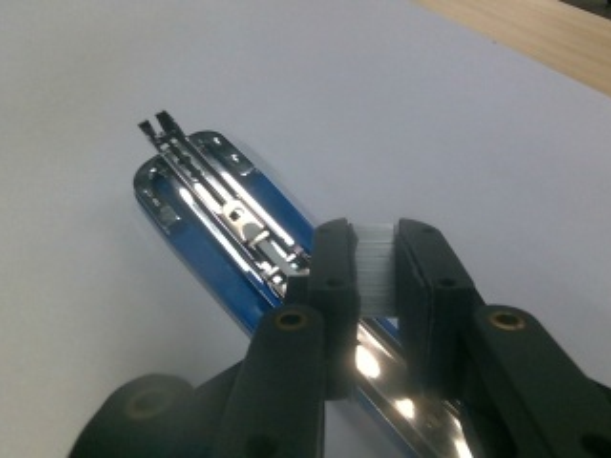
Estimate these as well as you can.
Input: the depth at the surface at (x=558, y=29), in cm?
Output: 28.9 centimeters.
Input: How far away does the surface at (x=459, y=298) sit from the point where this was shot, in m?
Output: 0.073 meters.
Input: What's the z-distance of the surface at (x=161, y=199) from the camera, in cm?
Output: 20.6 centimeters.
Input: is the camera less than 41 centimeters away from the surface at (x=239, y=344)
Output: Yes.
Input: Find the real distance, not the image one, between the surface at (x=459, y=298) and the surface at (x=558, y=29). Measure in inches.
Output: 12.2 inches.
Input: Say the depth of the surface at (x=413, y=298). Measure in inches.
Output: 3.3 inches.
